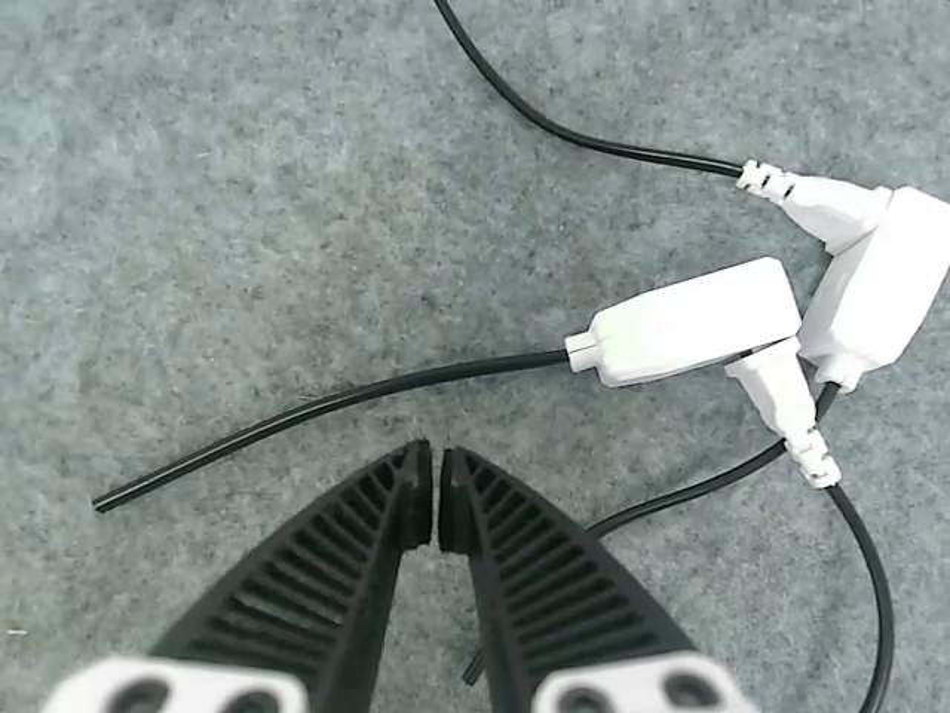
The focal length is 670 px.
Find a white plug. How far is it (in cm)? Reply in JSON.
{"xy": [688, 326], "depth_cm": 15.5}
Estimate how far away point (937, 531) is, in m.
0.181
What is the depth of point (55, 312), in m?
0.179
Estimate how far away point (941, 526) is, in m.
0.181
